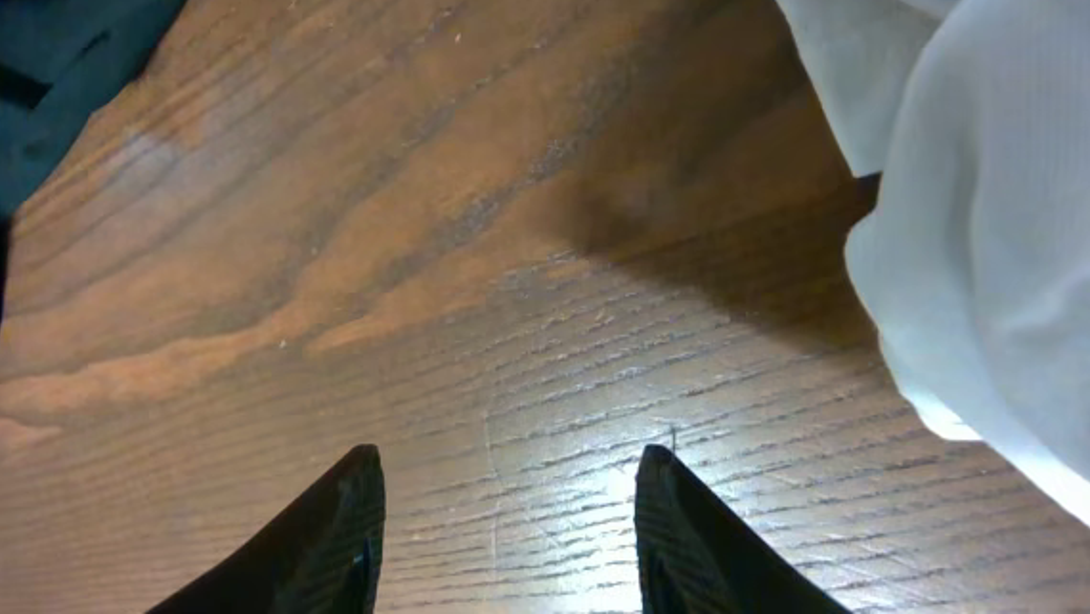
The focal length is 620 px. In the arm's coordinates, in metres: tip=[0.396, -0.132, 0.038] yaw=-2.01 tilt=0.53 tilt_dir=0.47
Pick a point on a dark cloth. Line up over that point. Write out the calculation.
Dark cloth: pixel (43, 2)
Spot straight below the gripper: (603, 401)
Error right in the image: about -0.189 m
Error up in the image: about 0.107 m
Image right, in the arm's axes = (cos(yaw), sin(yaw)) = (cos(-2.01), sin(-2.01)) = (-0.425, -0.905)
Image up, in the arm's axes = (-sin(yaw), cos(yaw)) = (0.905, -0.425)
Move = error right * image right + error up * image up = -0.189 * (-0.425, -0.905) + 0.107 * (0.905, -0.425) = (0.177, 0.126) m
New position = tip + move = (0.396, -0.132) + (0.177, 0.126) = (0.573, -0.006) m
Length of the move = sqrt(0.177^2 + 0.126^2) = 0.217 m
Lined up before the move (within 0.02 m)? 0.217 >= 0.02, so no
